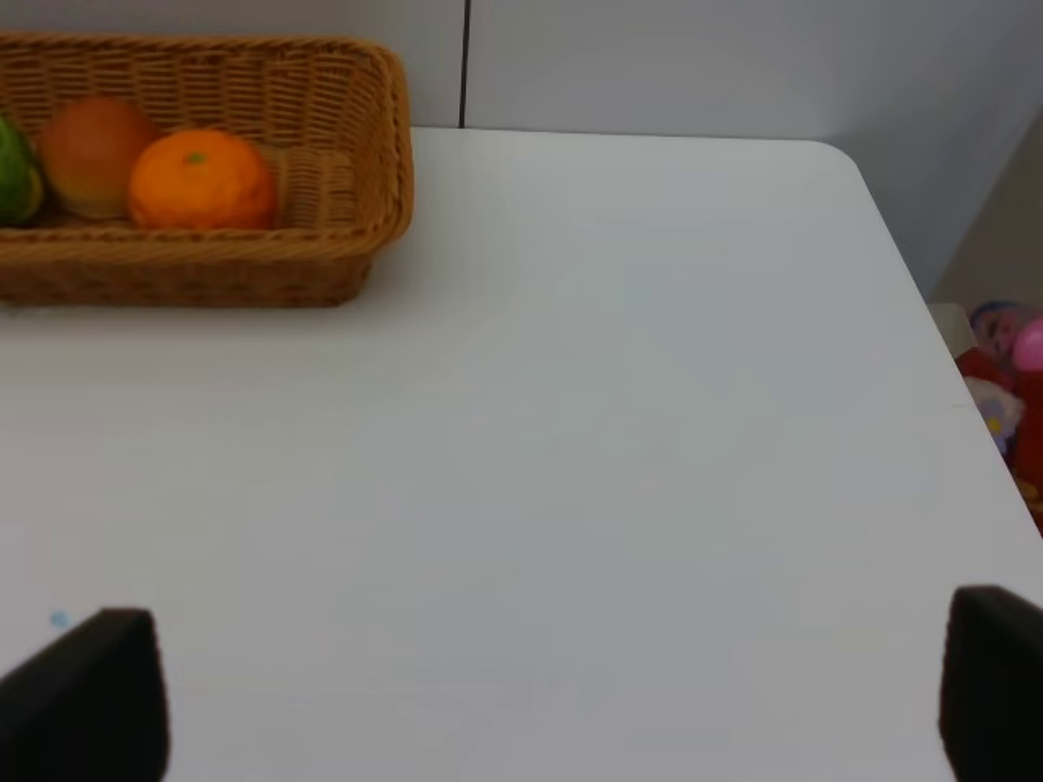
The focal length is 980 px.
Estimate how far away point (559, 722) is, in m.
0.39
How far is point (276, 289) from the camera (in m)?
0.52
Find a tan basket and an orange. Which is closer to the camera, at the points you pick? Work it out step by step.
Tan basket: pixel (320, 101), depth ≈ 60.5 cm
Orange: pixel (201, 180), depth ≈ 50.0 cm
Depths: 50.0 < 60.5
Closer to the camera: orange
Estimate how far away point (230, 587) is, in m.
0.42
